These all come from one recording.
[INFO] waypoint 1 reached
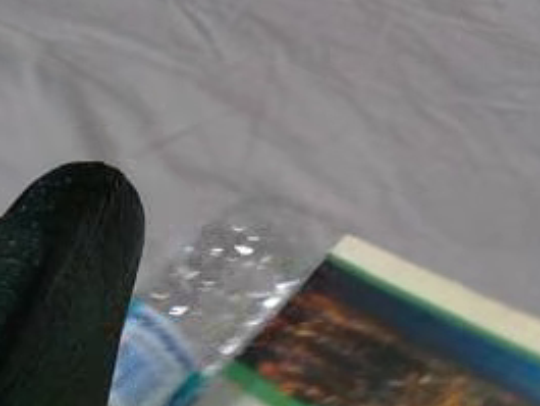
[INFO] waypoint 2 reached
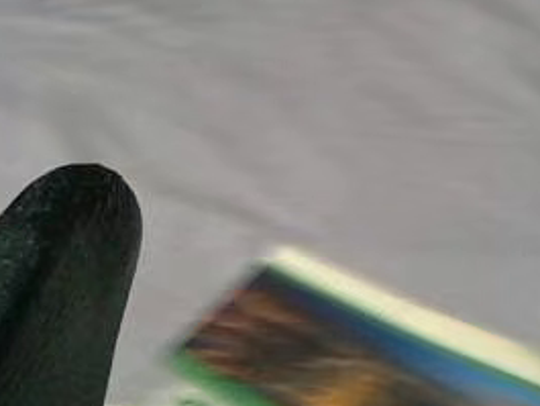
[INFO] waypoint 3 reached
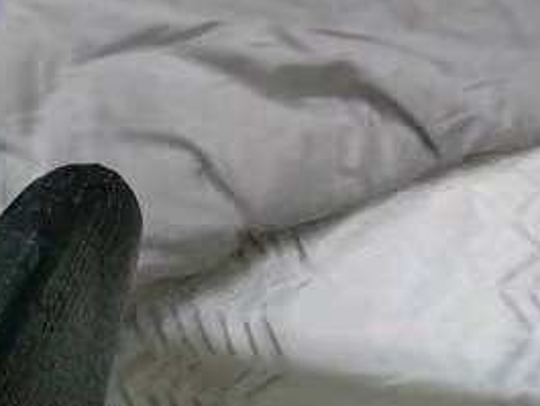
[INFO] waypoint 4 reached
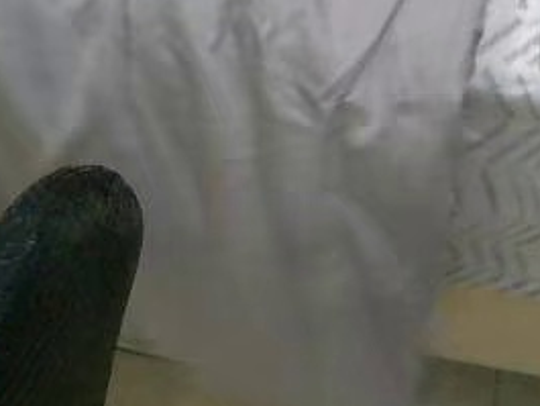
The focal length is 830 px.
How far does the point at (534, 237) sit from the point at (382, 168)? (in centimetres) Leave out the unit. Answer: 11.1
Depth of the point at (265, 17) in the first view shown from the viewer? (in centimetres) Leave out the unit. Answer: 59.7
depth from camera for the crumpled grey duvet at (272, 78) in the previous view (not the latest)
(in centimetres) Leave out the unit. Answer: 61.9
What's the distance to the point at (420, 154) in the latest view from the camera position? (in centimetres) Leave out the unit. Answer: 46.8
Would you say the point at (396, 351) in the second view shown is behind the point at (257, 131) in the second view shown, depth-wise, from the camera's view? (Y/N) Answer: N
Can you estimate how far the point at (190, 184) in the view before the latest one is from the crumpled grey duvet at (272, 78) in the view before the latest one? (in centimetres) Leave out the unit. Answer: 14.1
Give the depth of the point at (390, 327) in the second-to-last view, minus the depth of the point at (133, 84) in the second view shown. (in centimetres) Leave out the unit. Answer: -12.7
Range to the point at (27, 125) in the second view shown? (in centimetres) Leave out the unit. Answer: 60.2
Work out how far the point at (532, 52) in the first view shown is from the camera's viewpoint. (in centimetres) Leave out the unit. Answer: 56.5
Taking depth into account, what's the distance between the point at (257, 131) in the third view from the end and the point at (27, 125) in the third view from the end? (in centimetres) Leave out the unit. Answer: 16.6
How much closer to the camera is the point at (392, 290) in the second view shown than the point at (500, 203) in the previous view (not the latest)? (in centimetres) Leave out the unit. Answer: 13.9
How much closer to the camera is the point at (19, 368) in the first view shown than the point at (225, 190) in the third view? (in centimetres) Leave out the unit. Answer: 45.0
